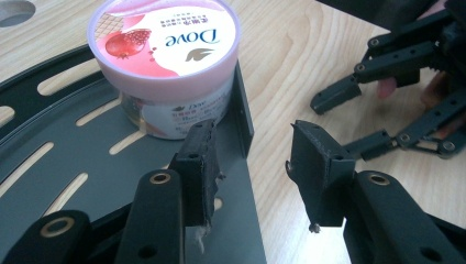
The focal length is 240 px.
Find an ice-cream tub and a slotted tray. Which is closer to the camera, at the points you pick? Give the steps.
Ice-cream tub: at (162, 41), depth ≈ 14.6 cm
Slotted tray: at (43, 134), depth ≈ 18.4 cm
Comparison: 14.6 < 18.4
Closer to the camera: ice-cream tub
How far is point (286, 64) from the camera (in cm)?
25.0
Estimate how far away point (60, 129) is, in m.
0.187
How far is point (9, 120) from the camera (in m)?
0.175
